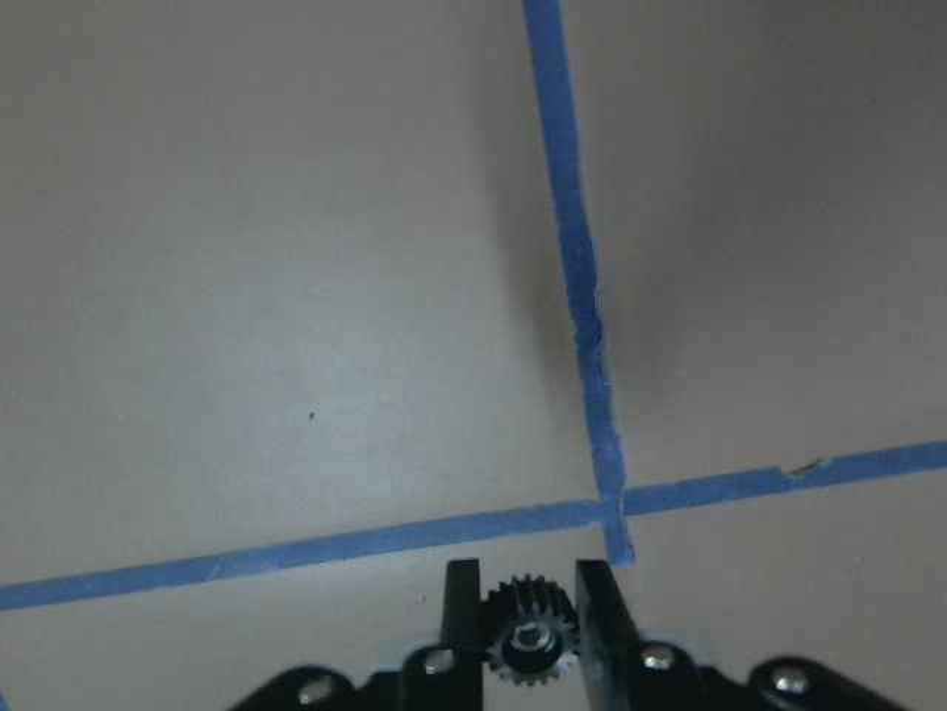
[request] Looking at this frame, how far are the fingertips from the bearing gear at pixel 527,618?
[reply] 0.8 inches.
